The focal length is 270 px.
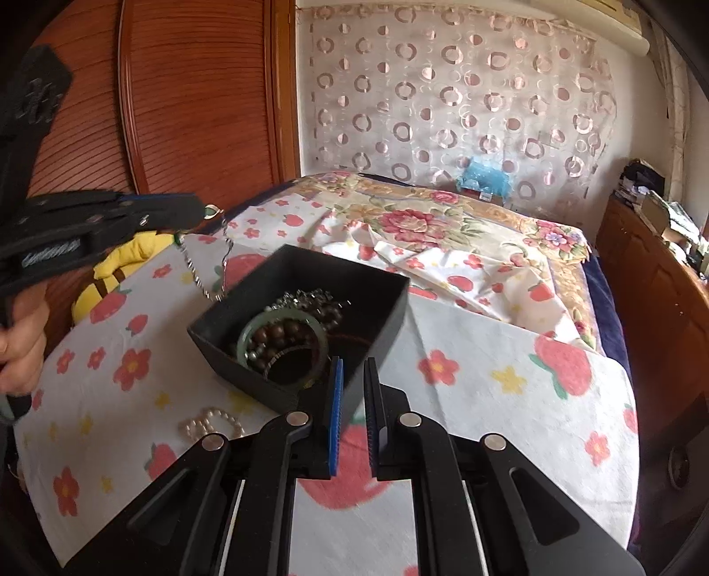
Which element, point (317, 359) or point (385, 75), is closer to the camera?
point (317, 359)

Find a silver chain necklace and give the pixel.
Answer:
(208, 275)

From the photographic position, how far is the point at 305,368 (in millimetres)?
207

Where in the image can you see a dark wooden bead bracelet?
[283,336]

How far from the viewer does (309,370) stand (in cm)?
20.5

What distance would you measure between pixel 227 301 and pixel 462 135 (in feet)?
6.35

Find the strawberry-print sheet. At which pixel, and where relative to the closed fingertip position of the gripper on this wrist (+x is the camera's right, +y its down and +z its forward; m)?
(479,380), offset (0.103, 0.032, 0.073)

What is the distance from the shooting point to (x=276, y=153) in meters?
1.17

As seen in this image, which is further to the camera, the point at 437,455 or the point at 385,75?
the point at 385,75

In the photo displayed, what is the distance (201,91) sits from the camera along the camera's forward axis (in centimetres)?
66.0

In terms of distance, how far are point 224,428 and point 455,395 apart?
0.18 metres

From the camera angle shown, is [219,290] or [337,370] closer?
[337,370]

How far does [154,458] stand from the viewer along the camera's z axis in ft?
0.47

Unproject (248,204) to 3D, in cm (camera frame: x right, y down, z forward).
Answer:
(-42.7, -38.3, 101.2)

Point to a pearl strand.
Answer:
(208, 428)

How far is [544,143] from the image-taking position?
1.26 metres

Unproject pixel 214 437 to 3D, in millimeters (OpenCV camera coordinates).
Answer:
(-41, 41, 65)

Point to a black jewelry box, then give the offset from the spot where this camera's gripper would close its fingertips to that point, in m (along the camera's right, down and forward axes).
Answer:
[306,330], offset (-0.038, -0.011, 0.083)

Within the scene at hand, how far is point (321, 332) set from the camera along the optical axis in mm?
204

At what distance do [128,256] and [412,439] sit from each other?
69.8 cm

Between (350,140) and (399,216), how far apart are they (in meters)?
1.22

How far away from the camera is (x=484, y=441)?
6.3 centimetres

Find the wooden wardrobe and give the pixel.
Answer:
(191, 89)
